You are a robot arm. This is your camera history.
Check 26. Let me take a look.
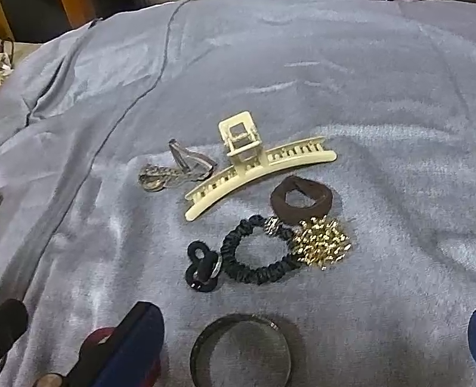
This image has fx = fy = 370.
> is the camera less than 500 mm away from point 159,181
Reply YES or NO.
YES.
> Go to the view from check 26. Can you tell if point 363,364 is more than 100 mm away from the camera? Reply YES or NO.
YES.
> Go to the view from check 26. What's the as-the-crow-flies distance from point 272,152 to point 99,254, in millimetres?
Approx. 174 mm.
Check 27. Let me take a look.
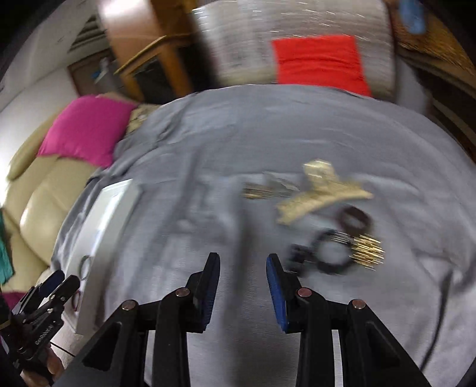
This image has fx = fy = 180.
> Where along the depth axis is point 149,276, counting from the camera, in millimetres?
Approx. 231 mm.
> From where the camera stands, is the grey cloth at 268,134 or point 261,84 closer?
The grey cloth at 268,134.
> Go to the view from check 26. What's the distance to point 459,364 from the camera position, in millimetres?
Approx. 149 mm.
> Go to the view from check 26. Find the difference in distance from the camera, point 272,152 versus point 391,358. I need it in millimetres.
Approx. 131 mm.
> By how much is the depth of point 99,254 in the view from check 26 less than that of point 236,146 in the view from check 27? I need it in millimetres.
98 mm.
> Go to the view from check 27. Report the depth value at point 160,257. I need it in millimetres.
Approx. 247 mm.
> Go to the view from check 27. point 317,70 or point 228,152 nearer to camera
Point 228,152.
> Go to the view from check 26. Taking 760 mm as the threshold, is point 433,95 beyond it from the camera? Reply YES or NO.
NO.
